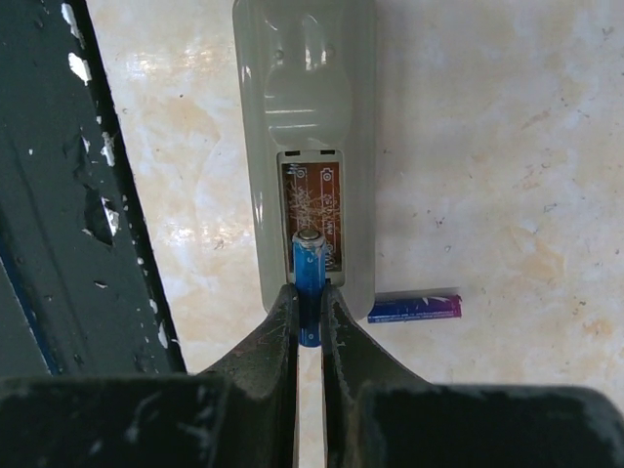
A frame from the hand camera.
Please tell me the depth of the thin blue cylindrical battery @ column 307, row 258 as seen from the camera. In mm, please. Answer in JSON. -> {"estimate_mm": 134}
I want to know how far the surface at column 616, row 362 is from the camera. In mm, please. Answer in JSON. -> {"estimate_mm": 207}
Who's farther from the camera here, the surface at column 413, row 236 or the surface at column 238, row 375? Answer in JSON. -> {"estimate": "surface at column 413, row 236"}
Which is closer: the surface at column 279, row 90, the surface at column 418, row 254? Answer in JSON. -> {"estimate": "surface at column 279, row 90"}
Is the surface at column 364, row 48 farther from the camera than the surface at column 550, row 205, or is it the other way around? Answer in JSON. -> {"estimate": "surface at column 550, row 205"}
